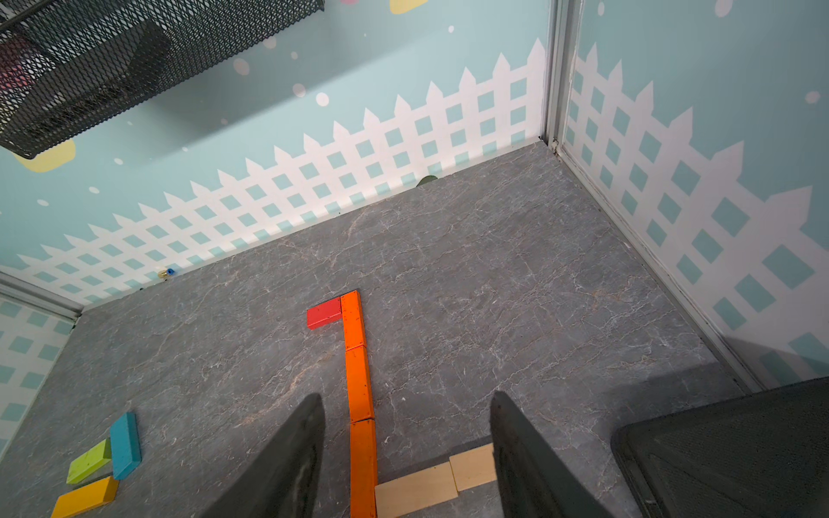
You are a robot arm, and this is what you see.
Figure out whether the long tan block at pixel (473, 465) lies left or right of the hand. right
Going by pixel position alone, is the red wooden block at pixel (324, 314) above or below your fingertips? above
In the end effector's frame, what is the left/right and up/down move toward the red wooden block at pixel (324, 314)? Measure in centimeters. left: 14.1 centimeters; down: 21.3 centimeters
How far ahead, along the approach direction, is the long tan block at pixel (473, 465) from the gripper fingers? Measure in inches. 4.8 inches
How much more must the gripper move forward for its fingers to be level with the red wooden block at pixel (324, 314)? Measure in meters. 0.322 meters
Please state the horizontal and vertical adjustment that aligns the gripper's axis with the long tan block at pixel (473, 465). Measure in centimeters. right: 7.0 centimeters; down: 24.7 centimeters
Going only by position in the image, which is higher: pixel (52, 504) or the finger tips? the finger tips
